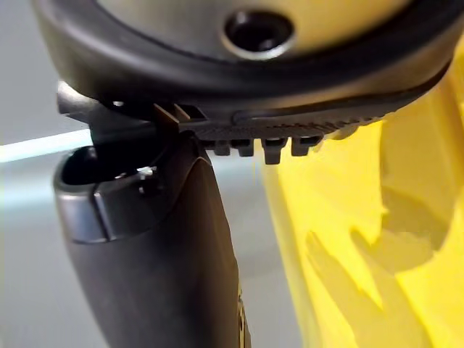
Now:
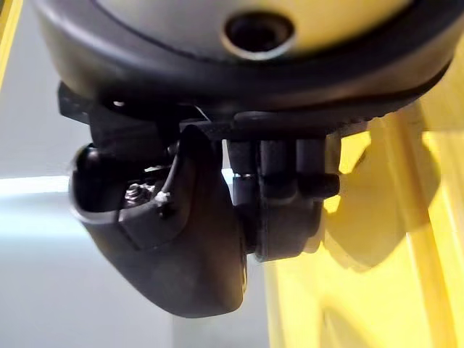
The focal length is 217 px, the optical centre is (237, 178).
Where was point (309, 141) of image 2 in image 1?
moved
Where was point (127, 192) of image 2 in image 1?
moved
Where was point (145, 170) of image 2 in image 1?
moved
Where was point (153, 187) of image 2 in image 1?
moved
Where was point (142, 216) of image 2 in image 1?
on the gripper
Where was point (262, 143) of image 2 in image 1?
moved
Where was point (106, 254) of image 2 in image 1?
on the gripper
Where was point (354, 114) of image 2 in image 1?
on the gripper
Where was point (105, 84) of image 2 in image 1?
on the gripper
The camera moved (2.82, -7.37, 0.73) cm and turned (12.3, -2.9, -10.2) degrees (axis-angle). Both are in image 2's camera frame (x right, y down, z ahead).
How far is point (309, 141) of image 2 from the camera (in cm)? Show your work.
Same point in image 1: it moved, so can't triangulate
Depth by eye ≈ 9.0 cm
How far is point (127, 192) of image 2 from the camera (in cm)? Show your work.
Same point in image 1: it moved, so can't triangulate
Depth by eye ≈ 5.7 cm
